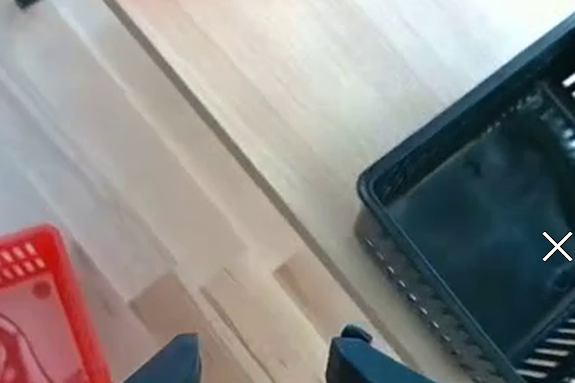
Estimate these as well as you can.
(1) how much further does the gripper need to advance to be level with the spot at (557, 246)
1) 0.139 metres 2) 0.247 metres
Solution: 1
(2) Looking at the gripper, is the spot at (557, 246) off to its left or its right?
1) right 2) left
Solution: 1
